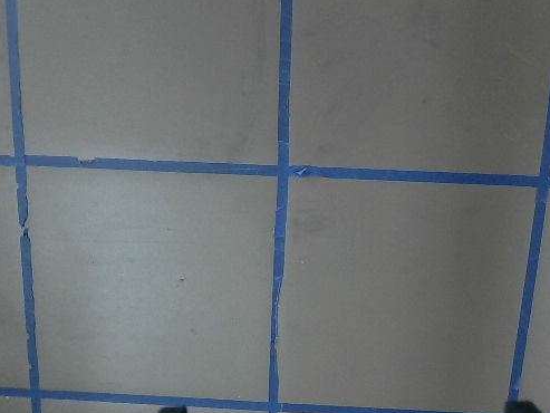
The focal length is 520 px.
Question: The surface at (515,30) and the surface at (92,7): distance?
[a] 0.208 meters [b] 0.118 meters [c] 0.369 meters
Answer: [c] 0.369 meters

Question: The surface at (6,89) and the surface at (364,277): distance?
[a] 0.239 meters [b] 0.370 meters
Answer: [b] 0.370 meters

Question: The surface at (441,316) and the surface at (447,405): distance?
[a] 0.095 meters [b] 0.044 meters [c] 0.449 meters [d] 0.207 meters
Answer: [a] 0.095 meters

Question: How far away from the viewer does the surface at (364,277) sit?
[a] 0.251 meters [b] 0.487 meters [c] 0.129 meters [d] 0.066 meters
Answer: [b] 0.487 meters

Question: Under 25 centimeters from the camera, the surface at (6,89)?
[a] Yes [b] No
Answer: [b] No

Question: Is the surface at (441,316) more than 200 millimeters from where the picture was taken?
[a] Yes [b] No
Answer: [a] Yes

